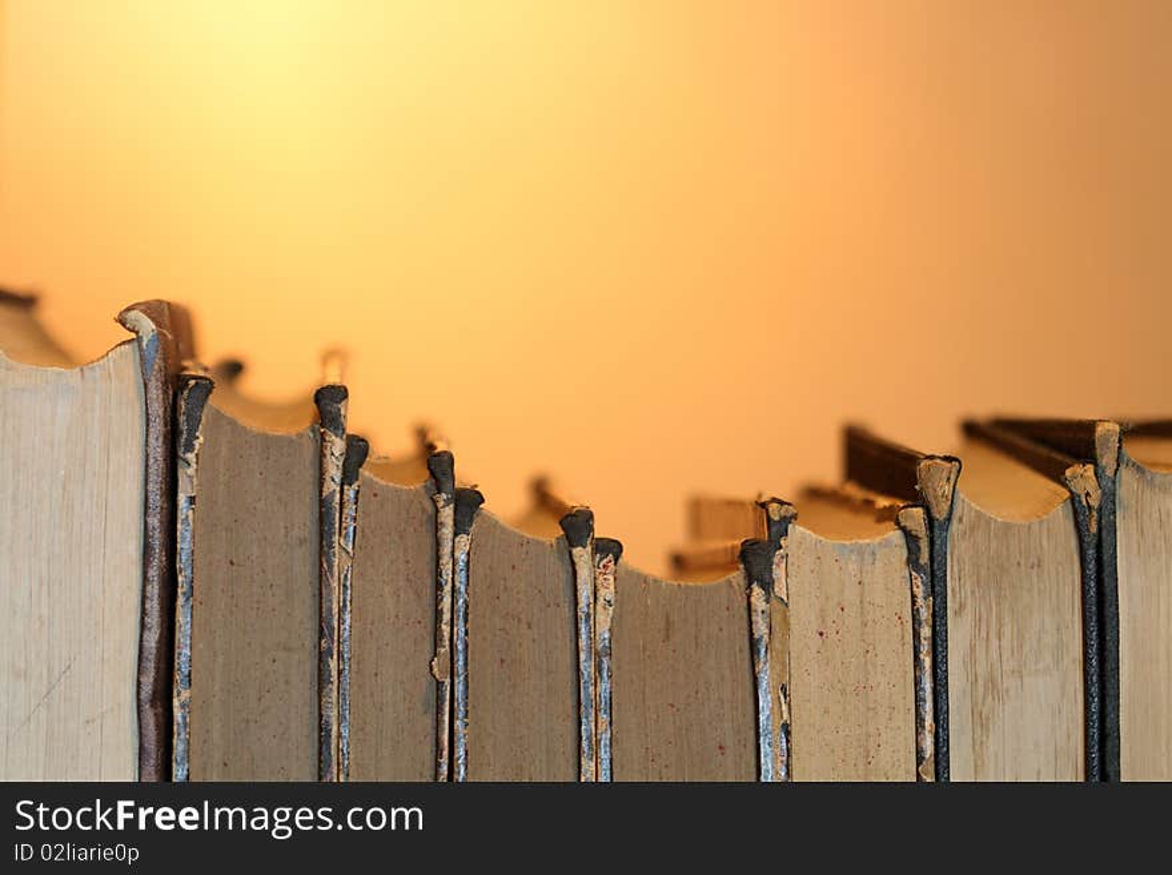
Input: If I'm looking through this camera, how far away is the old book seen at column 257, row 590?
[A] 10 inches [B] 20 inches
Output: B
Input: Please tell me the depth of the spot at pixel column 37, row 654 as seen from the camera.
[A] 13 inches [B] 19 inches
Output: B
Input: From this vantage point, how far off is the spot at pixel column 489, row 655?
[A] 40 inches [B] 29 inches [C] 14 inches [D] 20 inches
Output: D
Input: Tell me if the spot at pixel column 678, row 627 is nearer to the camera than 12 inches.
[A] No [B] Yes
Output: A
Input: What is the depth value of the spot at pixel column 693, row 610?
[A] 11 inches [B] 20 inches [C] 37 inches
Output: B
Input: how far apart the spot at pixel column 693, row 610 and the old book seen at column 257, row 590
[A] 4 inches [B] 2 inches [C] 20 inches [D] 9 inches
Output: A
